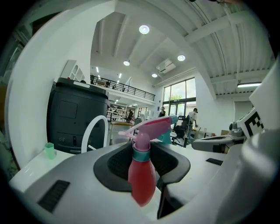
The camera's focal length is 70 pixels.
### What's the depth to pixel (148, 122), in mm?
Looks like 95 millimetres.

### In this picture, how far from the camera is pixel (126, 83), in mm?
I'd estimate 6131 millimetres.

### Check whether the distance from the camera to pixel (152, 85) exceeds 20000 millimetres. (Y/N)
N

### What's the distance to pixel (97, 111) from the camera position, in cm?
Estimated at 53.3 centimetres.

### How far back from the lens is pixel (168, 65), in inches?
About 173.1 inches from the camera.

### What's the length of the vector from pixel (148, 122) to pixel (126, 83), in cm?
It comes to 672.8 centimetres.

